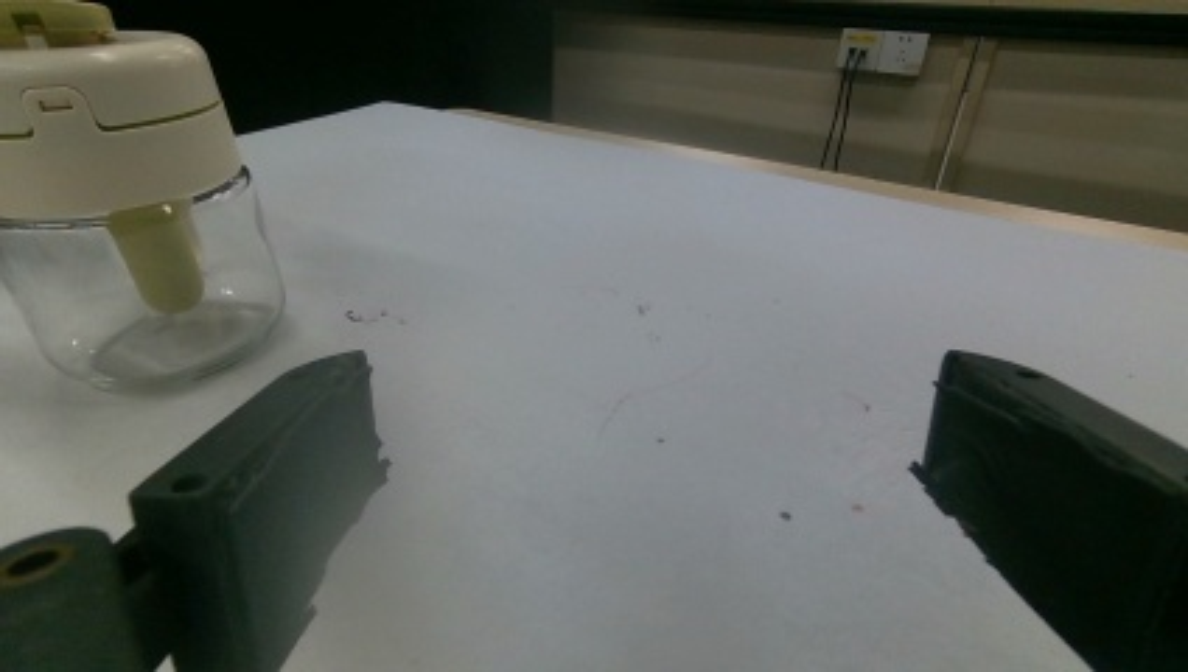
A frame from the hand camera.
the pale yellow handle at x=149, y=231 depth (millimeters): 206
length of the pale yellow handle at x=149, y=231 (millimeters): 37
